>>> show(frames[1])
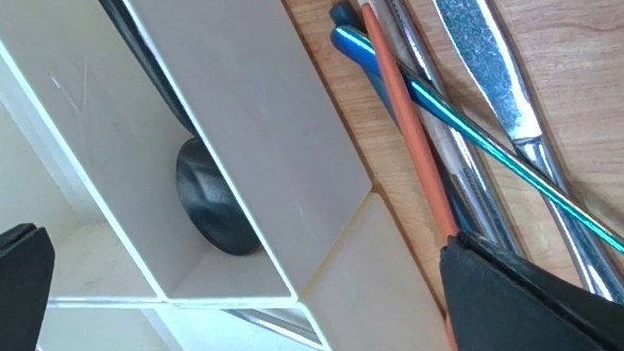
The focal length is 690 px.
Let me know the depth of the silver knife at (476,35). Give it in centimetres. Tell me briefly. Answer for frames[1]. Depth: 23.2 cm.
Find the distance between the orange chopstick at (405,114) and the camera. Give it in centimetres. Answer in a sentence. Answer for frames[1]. It's roughly 24.8 cm from the lens.
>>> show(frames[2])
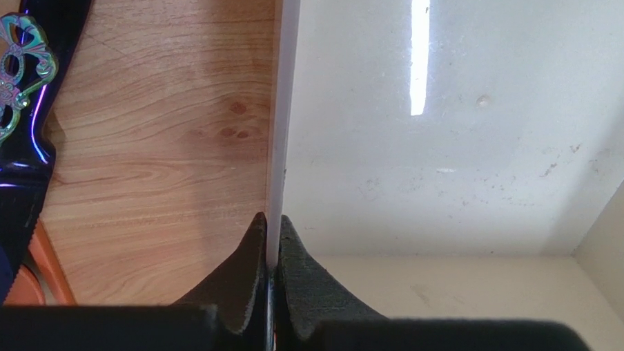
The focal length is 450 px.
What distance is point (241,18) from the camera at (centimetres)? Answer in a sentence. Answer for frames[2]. That's 13.8 cm.
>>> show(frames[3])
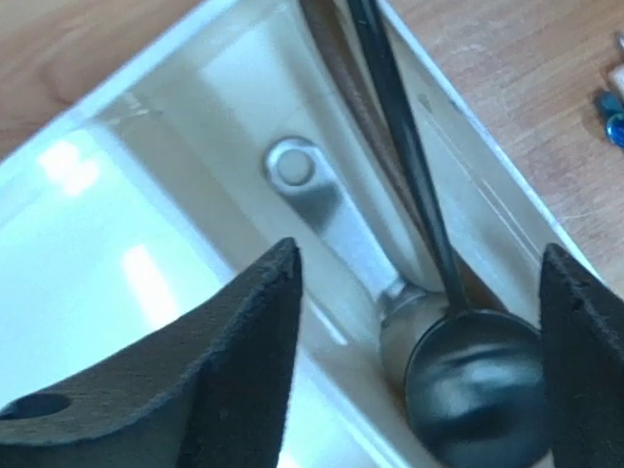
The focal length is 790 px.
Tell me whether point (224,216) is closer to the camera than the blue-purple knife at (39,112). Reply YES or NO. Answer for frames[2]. NO
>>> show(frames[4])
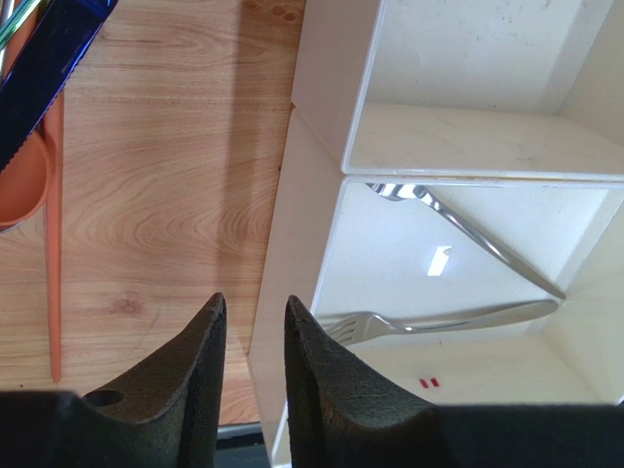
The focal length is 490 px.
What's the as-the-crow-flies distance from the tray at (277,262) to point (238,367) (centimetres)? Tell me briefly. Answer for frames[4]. Close to 10.4 cm.
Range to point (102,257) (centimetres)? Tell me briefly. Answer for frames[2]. Looks like 19.7 cm.
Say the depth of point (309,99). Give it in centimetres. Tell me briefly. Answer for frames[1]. Depth: 26.5 cm.
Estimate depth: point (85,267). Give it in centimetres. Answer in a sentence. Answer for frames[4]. Point (85,267) sits about 23.5 cm away.
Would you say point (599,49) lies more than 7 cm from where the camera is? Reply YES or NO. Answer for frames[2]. YES
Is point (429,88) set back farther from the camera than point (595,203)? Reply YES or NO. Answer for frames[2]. NO
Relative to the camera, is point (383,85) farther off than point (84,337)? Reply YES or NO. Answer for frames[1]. NO
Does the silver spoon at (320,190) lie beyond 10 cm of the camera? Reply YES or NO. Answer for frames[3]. YES
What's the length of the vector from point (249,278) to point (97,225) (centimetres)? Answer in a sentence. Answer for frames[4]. My estimate is 8.7 cm.
